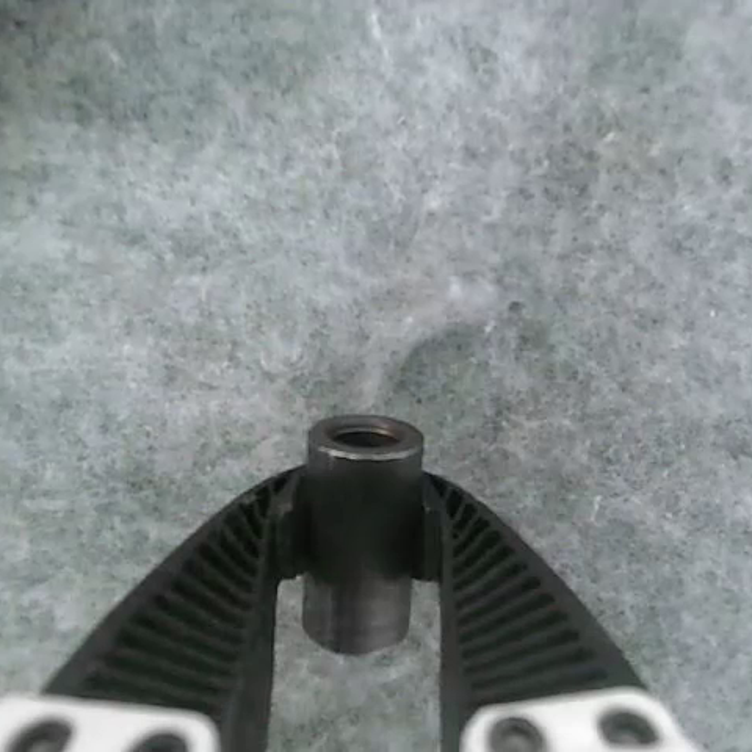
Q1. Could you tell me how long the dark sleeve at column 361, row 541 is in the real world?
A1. The longest measurement of the dark sleeve at column 361, row 541 is around 1.5 inches.

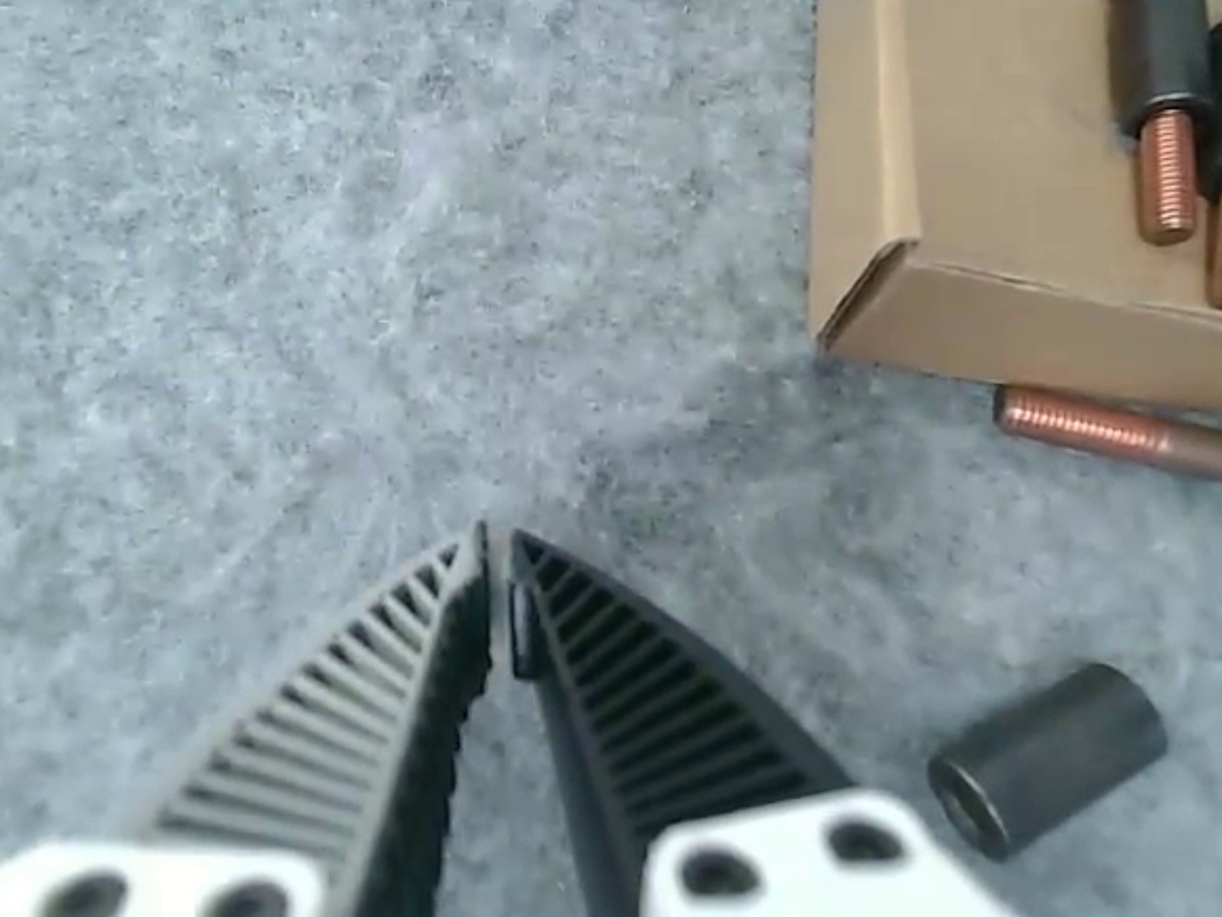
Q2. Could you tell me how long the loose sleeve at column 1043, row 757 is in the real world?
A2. The longest measurement of the loose sleeve at column 1043, row 757 is around 1.4 inches.

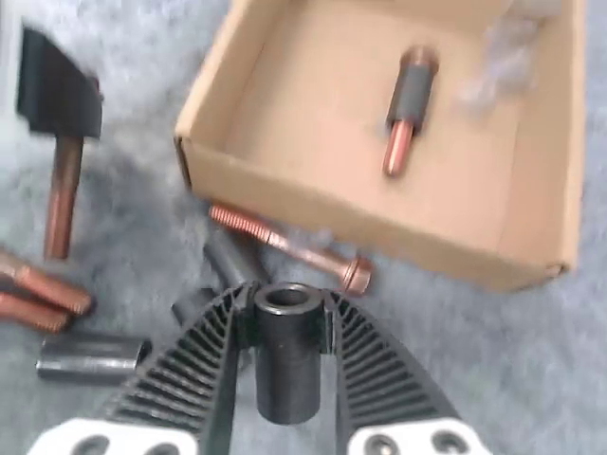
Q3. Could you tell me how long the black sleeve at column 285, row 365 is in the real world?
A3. The longest measurement of the black sleeve at column 285, row 365 is around 1.6 inches.

